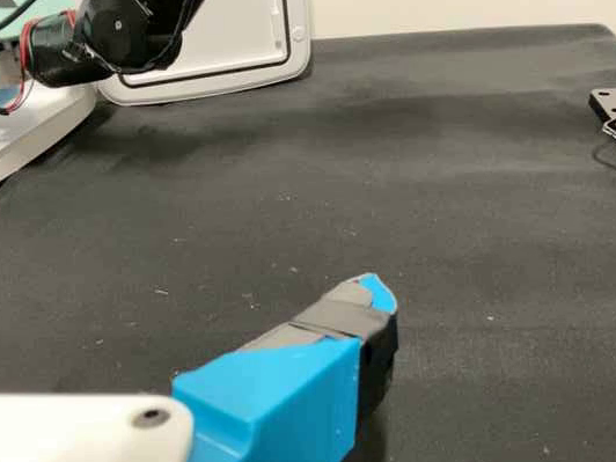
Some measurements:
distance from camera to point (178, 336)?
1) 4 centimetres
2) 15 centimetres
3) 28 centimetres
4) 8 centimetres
3
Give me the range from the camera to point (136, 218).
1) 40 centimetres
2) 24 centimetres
1
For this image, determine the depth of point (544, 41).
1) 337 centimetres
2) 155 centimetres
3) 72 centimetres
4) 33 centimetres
3
